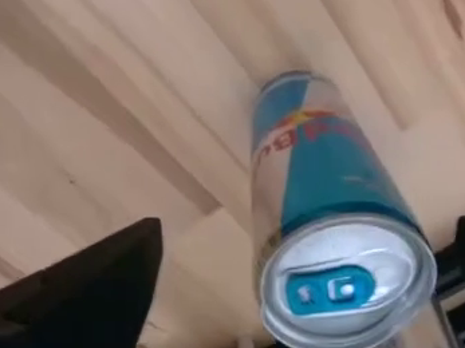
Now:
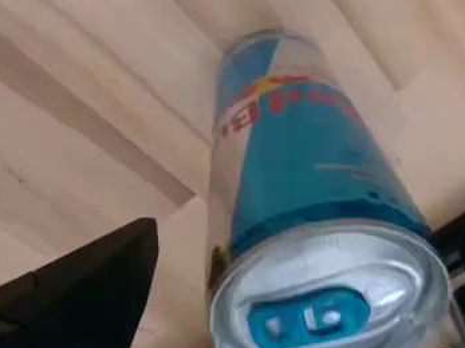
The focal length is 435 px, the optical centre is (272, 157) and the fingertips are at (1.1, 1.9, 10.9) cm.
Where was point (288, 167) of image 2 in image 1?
[323, 179]
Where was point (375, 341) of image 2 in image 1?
[377, 316]
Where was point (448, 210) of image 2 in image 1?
[444, 236]
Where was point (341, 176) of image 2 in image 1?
[360, 185]
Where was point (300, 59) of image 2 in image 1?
[327, 99]
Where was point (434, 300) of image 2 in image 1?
[422, 285]
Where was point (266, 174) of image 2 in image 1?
[305, 183]
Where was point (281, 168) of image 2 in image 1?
[317, 179]
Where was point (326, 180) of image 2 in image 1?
[349, 186]
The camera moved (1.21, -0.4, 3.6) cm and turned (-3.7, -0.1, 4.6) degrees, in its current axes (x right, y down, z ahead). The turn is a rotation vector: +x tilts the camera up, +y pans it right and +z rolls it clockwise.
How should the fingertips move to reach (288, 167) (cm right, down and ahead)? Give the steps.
Match in image 1: (323, 179)
Lens distortion: small
Corrected for the turn = (323, 179) rotated by (3.7, 0.1, -4.6) degrees = (324, 147)
Shift in x = 324 - 288 = 36 px
Pixels from centre = 324 - 272 = 52 px
Depth = (focal length * move right - pixels from centre * move ahead) / shift = (435 * 1.21 - 52 * 3.6) / 36 = (526.35 - 187.2) / 36 = 339.15 / 36 = 9.4 cm
Right of the camera = (x - centre x) * depth / focal length = (288 - 272) * 9.4 / 435 = 0.3 cm
Down from the camera = (y - centre y) * depth / focal length = (167 - 157) * 9.4 / 435 = 0.2 cm
Offset = (right, down, depth) - fingertips = (0.3, 0.2, 9.4) - (1.1, 1.9, 10.9) = (-0.8, -1.7, -1.5) cm
If I closed now, would that point be between the fingertips? no
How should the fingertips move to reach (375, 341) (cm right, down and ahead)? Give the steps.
Match in image 1: (377, 316)
Lens distortion: small
Corrected for the turn = (377, 316) rotated by (3.7, 0.1, -4.6) degrees = (387, 276)
Shift in y = 276 - 341 = -65 px
Pixels from centre = 276 - 157 = 119 px
Depth = (focal length * move down - pixels from centre * move ahead) / shift = (435 * (-0.4) - 119 * 3.6) / (-65) = (-174 - 428.4) / (-65) = -602.4 / (-65) = 9.3 cm
Right of the camera = (x - centre x) * depth / focal length = (375 - 272) * 9.3 / 435 = 2.2 cm
Down from the camera = (y - centre y) * depth / focal length = (341 - 157) * 9.3 / 435 = 3.9 cm
Offset = (right, down, depth) - fingertips = (2.2, 3.9, 9.3) - (1.1, 1.9, 10.9) = (1.1, 2.0, -1.6) cm
If I closed now, would that point be between the fingertips? maybe
